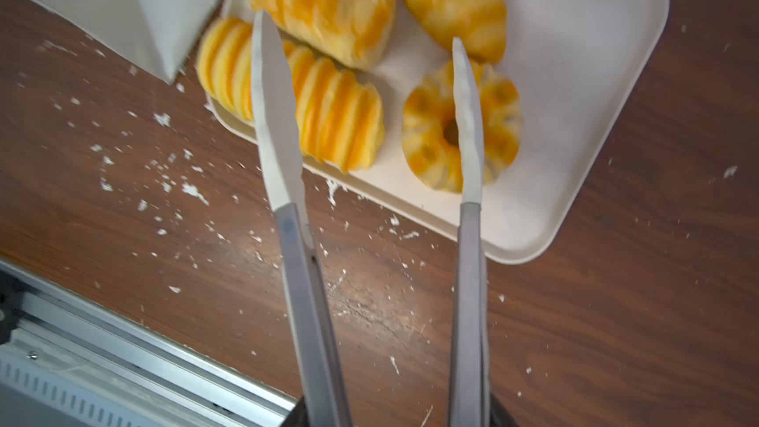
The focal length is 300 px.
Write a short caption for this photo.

Gripper reaching over a tray of toy-like pastries

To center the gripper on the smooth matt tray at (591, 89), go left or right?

right

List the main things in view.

Two gripper fingers, pale tray, yellow-orange pastry-like items, wooden surface, white flecks, metal rail

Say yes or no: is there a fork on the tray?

No

